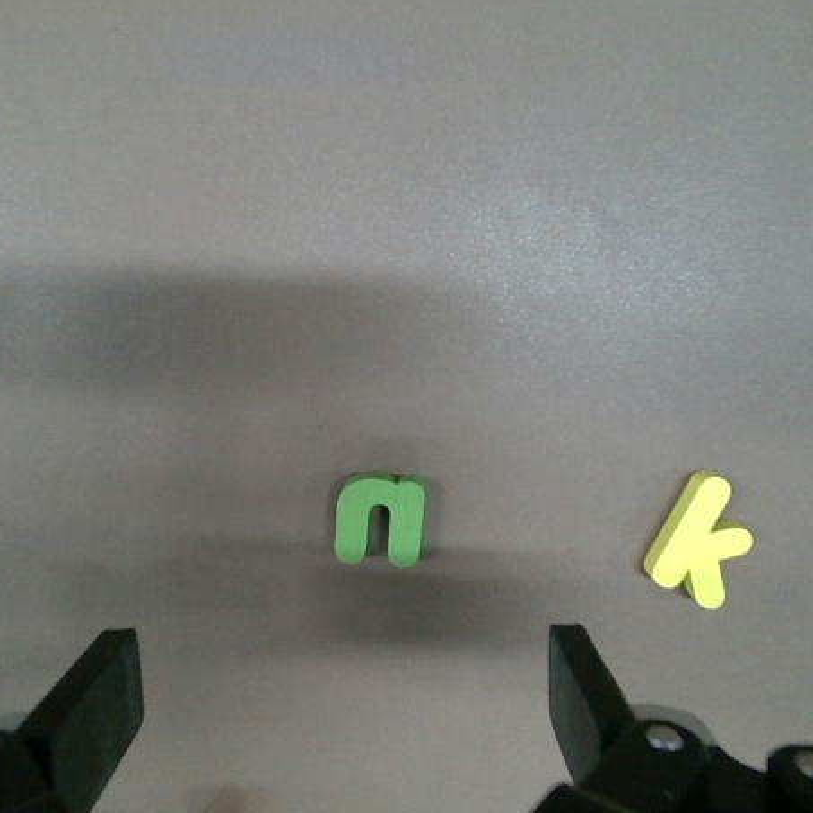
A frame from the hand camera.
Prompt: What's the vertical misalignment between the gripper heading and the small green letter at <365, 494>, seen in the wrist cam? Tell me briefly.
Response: Move 1.1 in up.

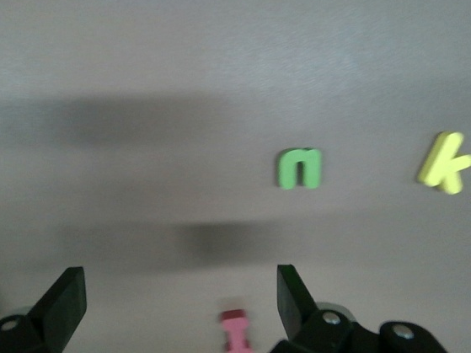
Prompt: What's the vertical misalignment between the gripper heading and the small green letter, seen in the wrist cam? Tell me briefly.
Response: Move 2.1 in up.

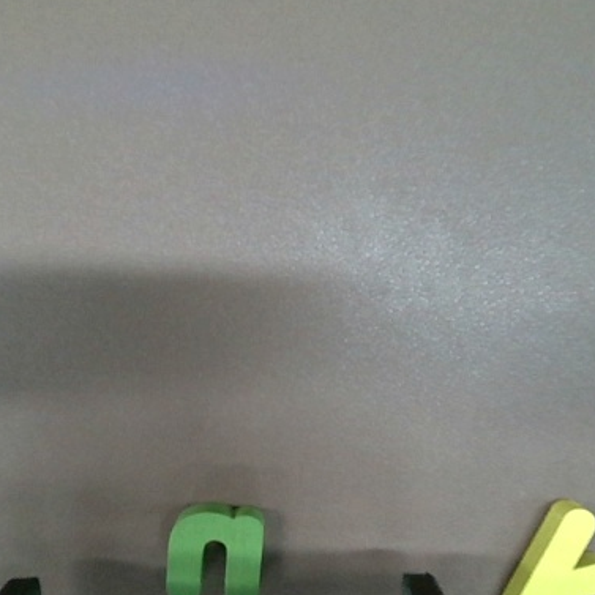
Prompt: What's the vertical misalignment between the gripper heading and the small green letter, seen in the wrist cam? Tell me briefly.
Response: Move 0.9 in up.

